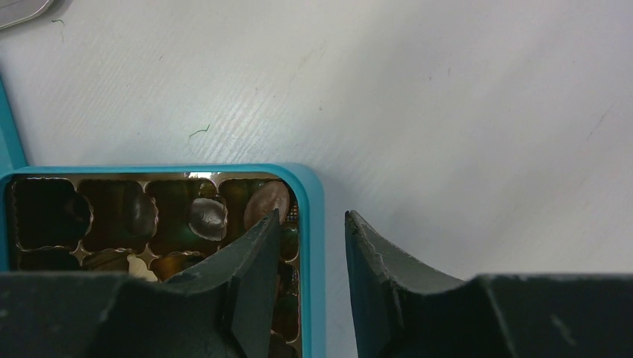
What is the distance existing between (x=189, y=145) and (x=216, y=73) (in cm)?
5.2

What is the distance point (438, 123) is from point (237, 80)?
0.13 metres

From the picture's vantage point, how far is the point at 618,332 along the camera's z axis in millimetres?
31

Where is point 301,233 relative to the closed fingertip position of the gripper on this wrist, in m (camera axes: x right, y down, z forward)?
(-0.005, 0.010, 0.009)

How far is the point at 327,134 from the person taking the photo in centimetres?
20.4

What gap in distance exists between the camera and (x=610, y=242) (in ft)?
0.60

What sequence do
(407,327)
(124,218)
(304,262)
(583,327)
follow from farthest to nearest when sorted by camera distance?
1. (124,218)
2. (304,262)
3. (407,327)
4. (583,327)

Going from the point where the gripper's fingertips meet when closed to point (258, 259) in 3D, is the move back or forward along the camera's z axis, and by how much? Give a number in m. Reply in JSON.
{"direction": "back", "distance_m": 0.057}

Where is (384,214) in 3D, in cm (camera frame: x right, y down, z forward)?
(4.3, 2.1, 20.1)

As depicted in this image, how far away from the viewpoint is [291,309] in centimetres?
16.6

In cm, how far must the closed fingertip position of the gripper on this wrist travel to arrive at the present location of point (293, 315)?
5.7

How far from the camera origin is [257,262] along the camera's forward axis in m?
0.09

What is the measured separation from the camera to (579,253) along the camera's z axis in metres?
0.18

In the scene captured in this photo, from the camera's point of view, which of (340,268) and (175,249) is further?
(340,268)

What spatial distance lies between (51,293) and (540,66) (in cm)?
22.8

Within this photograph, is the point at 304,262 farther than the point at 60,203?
No

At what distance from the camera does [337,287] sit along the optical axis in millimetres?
208

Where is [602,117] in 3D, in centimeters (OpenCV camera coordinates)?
(16.0, -3.5, 17.8)

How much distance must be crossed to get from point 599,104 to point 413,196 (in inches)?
4.44

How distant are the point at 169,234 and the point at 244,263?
0.365ft

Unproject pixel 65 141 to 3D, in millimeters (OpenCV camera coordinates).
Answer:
(-185, -29, 237)

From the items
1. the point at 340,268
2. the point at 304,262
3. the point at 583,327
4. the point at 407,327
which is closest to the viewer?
the point at 583,327

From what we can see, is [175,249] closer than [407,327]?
No

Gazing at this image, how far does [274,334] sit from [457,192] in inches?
5.21

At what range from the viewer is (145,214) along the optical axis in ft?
0.58

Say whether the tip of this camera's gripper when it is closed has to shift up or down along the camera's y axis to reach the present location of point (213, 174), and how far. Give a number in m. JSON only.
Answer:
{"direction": "up", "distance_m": 0.020}

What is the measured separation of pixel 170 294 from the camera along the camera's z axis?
4.3cm
